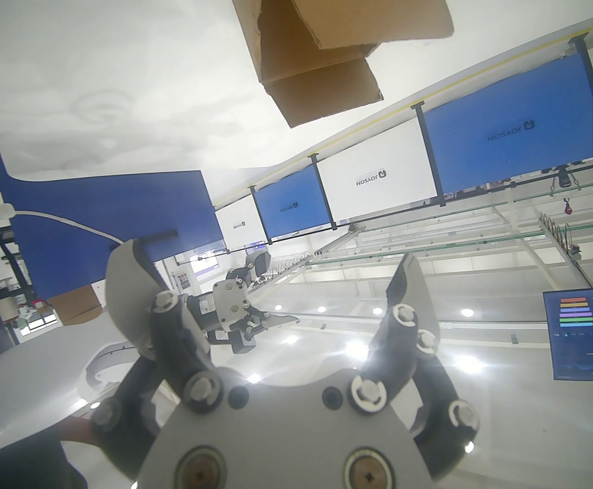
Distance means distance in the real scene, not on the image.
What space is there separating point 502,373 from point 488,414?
599 mm

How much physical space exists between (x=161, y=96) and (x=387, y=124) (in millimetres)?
3142

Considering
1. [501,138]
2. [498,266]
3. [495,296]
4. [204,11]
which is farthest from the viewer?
[498,266]

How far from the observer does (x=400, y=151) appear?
8.758 feet

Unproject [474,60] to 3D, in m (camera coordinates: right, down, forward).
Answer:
(0.339, -0.334, 0.365)

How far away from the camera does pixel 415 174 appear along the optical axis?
261.6cm

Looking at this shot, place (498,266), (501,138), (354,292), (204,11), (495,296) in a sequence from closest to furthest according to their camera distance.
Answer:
(204,11)
(501,138)
(495,296)
(498,266)
(354,292)

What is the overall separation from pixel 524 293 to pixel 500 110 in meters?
3.20

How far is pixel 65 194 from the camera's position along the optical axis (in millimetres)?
380

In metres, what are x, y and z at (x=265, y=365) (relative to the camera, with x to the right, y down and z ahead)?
(-0.576, 3.122, 5.664)

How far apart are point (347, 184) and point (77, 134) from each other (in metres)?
3.18

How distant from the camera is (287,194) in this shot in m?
3.81

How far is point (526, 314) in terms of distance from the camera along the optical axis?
3198 millimetres

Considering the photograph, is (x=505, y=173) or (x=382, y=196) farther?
(x=382, y=196)

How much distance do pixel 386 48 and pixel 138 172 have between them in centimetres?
46.6

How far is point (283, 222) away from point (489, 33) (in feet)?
12.16

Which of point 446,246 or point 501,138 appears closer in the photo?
point 501,138

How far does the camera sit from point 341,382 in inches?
2.44

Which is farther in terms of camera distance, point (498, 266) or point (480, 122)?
point (498, 266)

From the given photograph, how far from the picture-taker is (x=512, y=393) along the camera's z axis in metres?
2.68

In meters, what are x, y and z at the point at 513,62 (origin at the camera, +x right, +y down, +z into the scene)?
(2.263, -1.834, 1.936)

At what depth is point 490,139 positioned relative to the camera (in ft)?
7.06

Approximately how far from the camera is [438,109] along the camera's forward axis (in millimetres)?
2378
